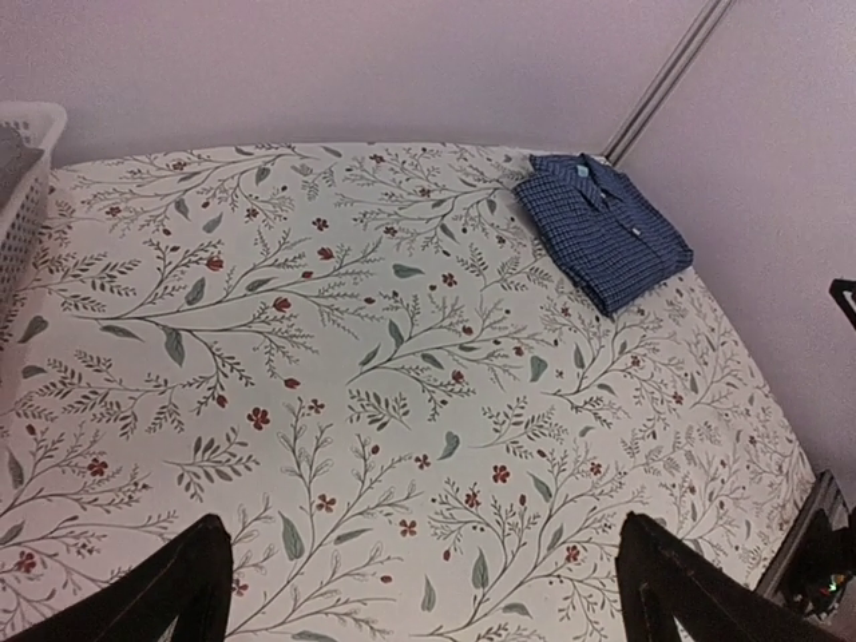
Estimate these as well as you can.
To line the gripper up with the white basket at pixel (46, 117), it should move 12.8 inches left and 4.9 inches up.
